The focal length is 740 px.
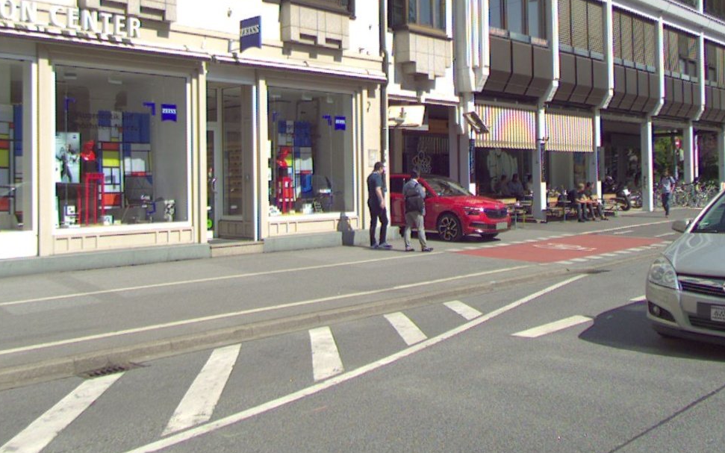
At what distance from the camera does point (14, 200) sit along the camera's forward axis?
39.6 feet

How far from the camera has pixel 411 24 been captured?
18363 millimetres

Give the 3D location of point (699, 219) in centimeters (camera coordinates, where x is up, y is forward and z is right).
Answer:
(8, 763, 331)

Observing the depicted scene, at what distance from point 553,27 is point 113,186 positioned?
49.7 feet

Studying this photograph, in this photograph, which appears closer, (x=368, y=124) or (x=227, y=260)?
(x=227, y=260)

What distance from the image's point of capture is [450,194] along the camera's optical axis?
18.0 meters

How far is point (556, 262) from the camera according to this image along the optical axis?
13.8 meters

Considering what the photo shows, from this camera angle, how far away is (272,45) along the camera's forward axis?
48.4 ft

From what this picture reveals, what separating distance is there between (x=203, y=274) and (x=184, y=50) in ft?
13.4

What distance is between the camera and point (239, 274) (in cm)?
1154

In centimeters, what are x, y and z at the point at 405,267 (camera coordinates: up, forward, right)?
(-65, 1260, 71)

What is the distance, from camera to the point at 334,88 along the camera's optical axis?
53.3 feet

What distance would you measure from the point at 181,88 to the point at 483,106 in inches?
406

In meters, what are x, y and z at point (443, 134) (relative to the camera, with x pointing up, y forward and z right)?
(2.86, 24.08, 2.59)

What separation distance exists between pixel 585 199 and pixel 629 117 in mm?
6230

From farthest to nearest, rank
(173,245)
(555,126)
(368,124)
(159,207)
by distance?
1. (555,126)
2. (368,124)
3. (159,207)
4. (173,245)

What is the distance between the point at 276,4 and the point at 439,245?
6.04 m

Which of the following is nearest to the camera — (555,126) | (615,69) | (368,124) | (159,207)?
(159,207)

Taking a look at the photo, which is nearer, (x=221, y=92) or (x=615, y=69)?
(x=221, y=92)

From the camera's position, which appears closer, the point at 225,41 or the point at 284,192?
the point at 225,41

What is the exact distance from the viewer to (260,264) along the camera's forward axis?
1277 centimetres

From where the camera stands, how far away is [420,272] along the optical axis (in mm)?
12100

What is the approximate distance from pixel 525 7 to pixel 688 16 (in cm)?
1278
